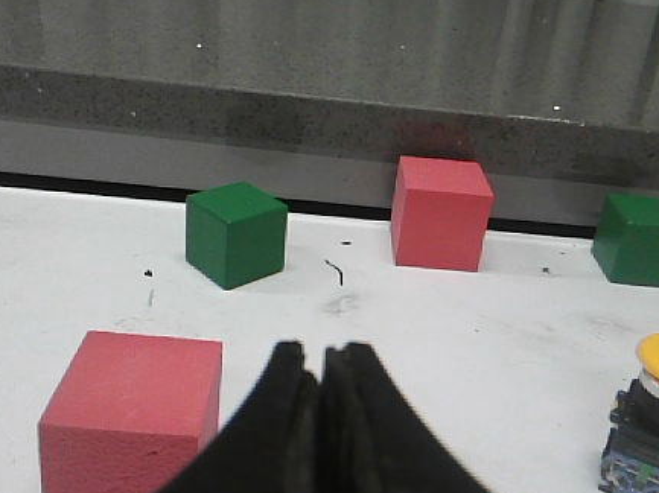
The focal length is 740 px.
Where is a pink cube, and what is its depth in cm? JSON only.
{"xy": [443, 198], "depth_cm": 49.9}
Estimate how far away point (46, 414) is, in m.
0.274
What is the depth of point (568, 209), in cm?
58.5
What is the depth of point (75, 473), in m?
0.281
